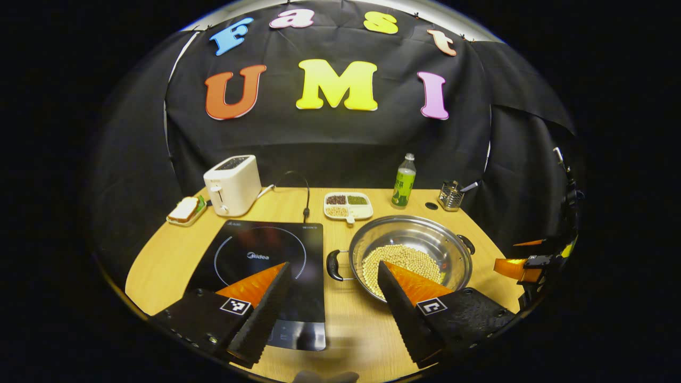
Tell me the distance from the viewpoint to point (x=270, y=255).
11.7 in.
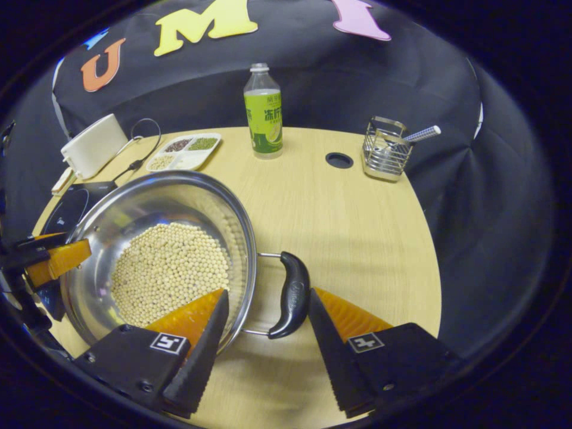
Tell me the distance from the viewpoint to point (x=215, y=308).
4.1 in.
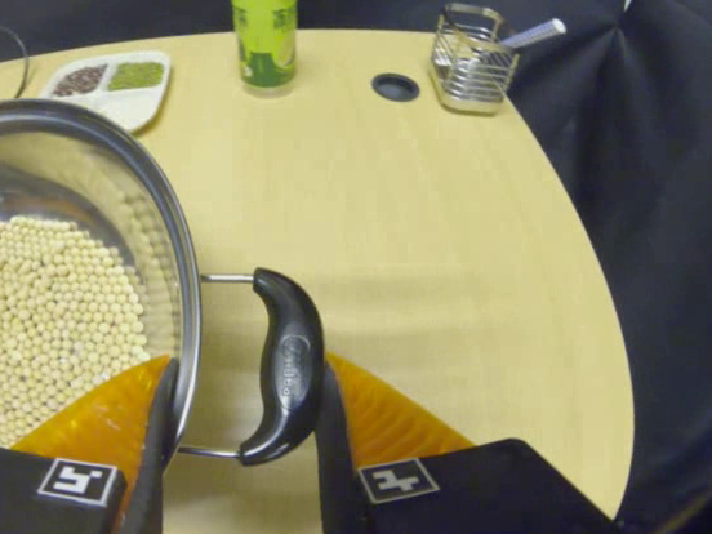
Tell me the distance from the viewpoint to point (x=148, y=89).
14.4 in.
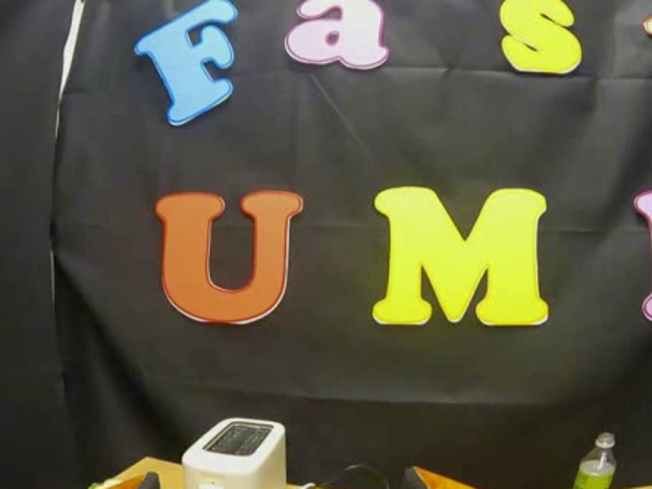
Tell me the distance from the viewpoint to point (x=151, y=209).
37.9 in.
